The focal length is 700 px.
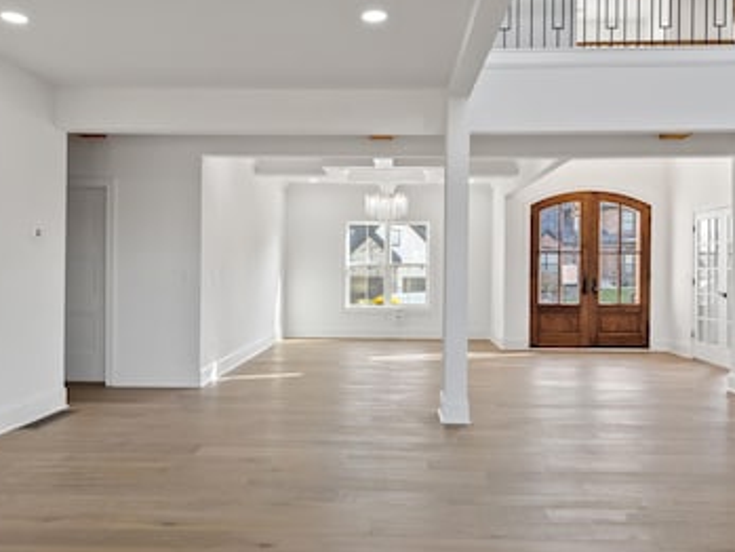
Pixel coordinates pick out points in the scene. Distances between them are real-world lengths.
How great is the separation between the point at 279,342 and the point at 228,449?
7.09m

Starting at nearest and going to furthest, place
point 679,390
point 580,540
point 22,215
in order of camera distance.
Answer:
point 580,540
point 22,215
point 679,390

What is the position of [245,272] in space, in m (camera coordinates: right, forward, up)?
(-1.63, 9.41, 0.04)

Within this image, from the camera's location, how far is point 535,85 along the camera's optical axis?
574 centimetres

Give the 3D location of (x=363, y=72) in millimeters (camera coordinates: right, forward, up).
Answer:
(-30, 5340, 1543)

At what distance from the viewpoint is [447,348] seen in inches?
219

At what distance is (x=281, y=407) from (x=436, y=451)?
6.39 ft

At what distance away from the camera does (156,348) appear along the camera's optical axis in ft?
23.6

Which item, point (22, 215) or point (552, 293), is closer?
point (22, 215)

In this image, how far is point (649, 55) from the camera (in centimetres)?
569

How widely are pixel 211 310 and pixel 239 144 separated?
1.84 m

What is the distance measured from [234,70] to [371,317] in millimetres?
7509

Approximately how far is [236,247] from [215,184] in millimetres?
1295

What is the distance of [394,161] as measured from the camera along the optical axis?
757cm

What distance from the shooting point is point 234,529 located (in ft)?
10.3

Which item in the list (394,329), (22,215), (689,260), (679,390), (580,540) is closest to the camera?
(580,540)

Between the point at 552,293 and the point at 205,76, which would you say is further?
the point at 552,293

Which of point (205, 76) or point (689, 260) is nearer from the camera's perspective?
point (205, 76)

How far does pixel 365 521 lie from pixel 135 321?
4.63m

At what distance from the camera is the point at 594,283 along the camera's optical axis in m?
11.2

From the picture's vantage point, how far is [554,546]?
2960 mm

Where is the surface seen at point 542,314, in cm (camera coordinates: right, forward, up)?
(282, 1129, -63)

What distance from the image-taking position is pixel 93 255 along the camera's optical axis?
7329 mm
